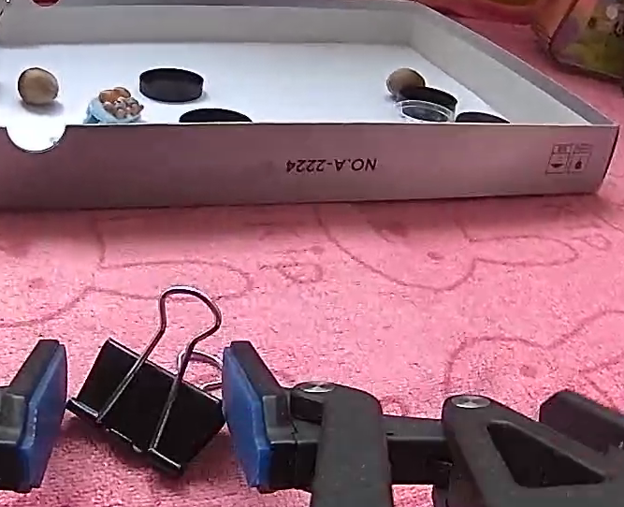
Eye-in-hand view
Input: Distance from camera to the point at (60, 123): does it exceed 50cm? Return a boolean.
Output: false
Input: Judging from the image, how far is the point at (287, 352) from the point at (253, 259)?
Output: 4.5cm
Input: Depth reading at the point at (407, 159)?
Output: 27.5cm
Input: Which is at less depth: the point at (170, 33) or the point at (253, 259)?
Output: the point at (253, 259)
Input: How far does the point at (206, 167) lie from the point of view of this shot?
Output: 24.8cm
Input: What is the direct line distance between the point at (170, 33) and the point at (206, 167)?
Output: 22.2cm
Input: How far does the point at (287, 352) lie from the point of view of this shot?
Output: 19.9cm
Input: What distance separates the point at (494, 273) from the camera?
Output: 25.3cm
